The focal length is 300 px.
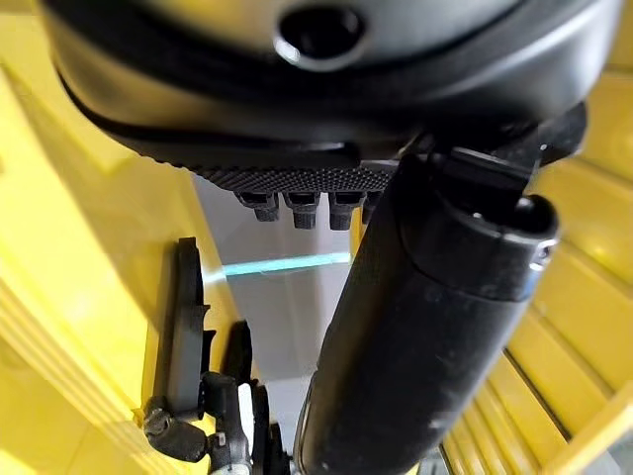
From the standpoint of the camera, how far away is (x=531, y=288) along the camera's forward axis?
0.066 m

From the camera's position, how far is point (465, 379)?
0.264 feet

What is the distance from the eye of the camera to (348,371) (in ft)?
0.270

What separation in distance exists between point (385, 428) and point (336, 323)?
0.033 metres

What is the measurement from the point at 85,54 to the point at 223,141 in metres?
0.026

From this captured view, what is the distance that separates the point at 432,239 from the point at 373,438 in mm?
64

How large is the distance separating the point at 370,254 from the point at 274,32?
0.046 m

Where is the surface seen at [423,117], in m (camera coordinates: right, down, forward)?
(0.017, -0.024, 0.054)

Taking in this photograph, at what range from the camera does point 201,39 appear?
0.167 feet

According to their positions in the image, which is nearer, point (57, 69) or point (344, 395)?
point (57, 69)

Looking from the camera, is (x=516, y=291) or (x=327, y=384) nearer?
(x=516, y=291)

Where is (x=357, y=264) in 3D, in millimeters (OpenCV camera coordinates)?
(7, 4, 76)

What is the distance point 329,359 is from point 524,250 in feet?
0.195

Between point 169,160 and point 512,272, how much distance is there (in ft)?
0.266

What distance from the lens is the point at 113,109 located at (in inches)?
2.43

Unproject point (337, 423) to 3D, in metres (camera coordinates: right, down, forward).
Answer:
(0.002, 0.051, 0.087)

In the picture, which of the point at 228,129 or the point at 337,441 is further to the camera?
the point at 337,441

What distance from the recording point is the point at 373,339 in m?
0.077

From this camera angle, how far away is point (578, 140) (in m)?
0.060

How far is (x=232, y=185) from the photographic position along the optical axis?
0.304 ft

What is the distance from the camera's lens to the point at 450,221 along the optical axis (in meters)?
0.060
